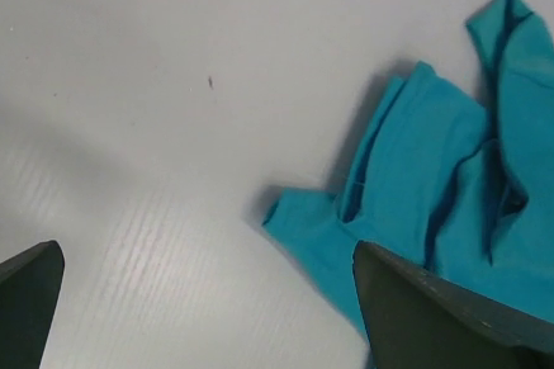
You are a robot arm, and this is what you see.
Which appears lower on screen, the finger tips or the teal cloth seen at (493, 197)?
the finger tips
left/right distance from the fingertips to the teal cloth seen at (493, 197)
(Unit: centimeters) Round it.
21 cm to the right
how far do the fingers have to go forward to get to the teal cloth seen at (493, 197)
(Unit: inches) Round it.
6 in
